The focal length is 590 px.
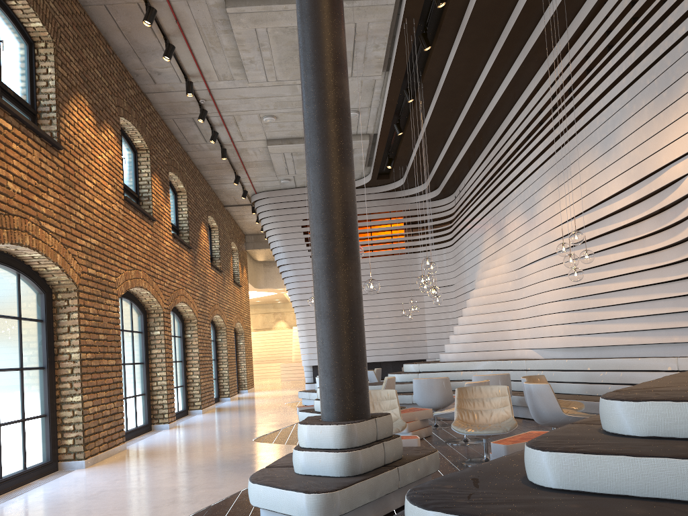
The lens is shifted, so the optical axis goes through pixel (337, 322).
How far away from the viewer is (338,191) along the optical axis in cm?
442

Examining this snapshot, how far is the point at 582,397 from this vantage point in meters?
8.36

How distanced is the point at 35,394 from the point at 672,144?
24.1 feet

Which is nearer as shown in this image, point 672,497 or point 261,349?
point 672,497

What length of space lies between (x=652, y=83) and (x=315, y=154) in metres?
3.93

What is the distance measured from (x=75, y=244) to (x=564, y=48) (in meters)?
7.06

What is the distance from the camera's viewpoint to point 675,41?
565 centimetres

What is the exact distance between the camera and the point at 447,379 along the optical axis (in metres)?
8.82

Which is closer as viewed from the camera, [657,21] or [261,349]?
[657,21]

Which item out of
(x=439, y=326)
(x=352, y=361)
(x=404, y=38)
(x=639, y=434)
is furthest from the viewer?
(x=439, y=326)

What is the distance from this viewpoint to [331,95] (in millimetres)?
4457

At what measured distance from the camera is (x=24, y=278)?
268 inches

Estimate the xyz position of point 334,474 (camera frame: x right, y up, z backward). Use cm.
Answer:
(-2, -105, -409)

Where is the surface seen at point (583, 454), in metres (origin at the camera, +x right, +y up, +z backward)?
(1.03, -0.55, -2.47)

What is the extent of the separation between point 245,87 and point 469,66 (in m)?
4.00

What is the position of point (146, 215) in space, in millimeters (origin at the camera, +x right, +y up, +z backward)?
(-3326, 1865, -10351)

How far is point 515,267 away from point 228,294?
10.5 metres

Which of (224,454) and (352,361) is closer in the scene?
(352,361)

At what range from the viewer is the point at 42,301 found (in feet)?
23.5

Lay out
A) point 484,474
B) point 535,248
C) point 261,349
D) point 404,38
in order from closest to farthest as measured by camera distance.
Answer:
1. point 484,474
2. point 404,38
3. point 535,248
4. point 261,349

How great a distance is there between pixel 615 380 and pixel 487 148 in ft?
20.7

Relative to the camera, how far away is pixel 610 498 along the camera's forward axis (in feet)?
7.81

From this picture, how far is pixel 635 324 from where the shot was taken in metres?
7.63
